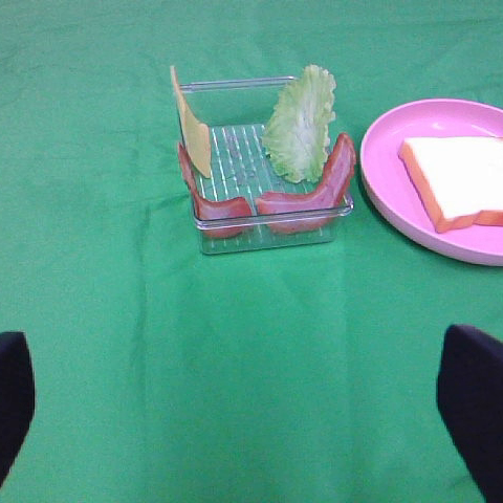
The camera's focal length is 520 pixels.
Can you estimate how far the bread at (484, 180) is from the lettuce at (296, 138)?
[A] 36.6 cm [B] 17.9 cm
[B] 17.9 cm
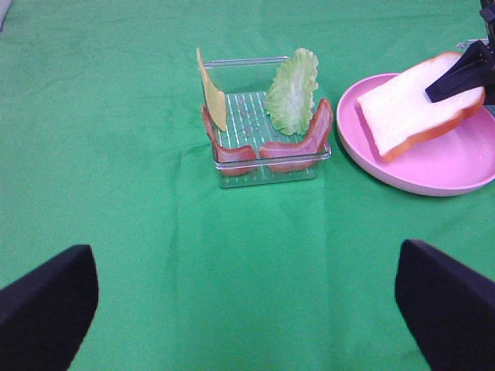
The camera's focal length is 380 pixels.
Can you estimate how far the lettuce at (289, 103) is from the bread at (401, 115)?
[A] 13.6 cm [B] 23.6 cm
[A] 13.6 cm
